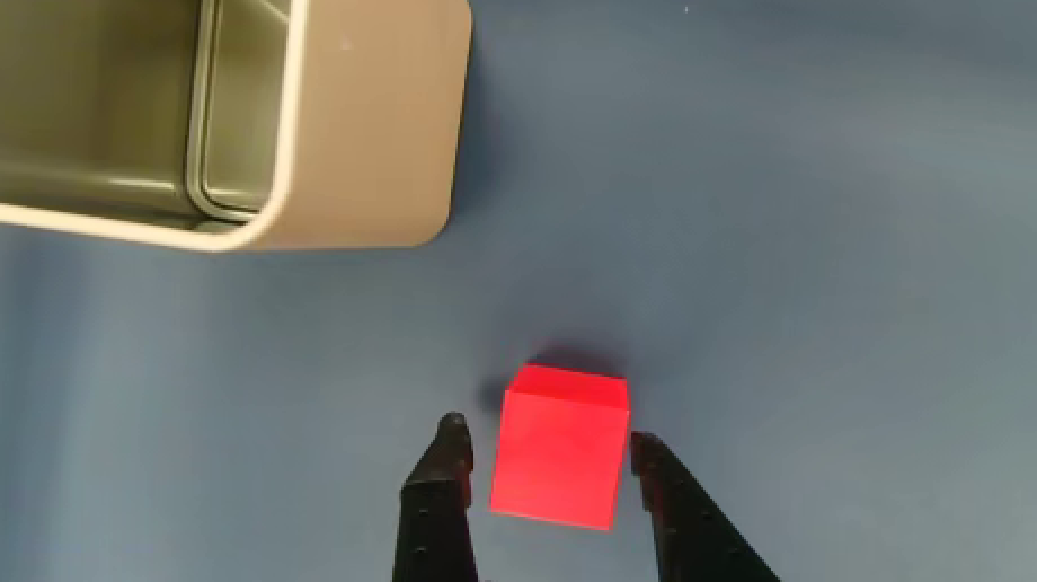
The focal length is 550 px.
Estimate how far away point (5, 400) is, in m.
0.166
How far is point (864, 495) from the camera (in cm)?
16.6
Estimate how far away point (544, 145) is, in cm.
15.6
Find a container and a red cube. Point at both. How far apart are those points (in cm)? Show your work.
Container: at (181, 12), depth ≈ 13.9 cm
Red cube: at (566, 418), depth ≈ 13.5 cm
Difference in the image plane ≈ 14.1 cm
Depth difference = 13.9 − 13.5 = 0.4 cm
Straight-line distance = √(difference in the image plane² + depth difference²) = √(14.1² + 0.4²) = 14.1 cm
